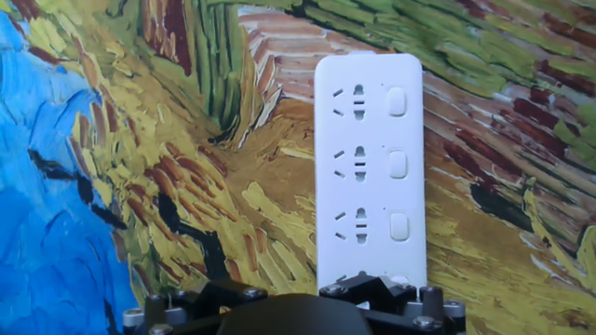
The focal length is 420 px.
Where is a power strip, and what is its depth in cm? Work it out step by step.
Location: (369, 143)
Opposite edges: (316, 170), (423, 168)
Size in the image = sqrt((423 - 316)**2 + (170 - 168)**2) = 107 px
Physical size ~ 7.3 cm
Distance from the camera = focal length * physical size / size in the image = 420 * 7.3 / 107 = 28.7 cm
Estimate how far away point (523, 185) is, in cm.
31.2
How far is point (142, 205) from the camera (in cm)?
31.2
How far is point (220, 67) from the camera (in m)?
0.314
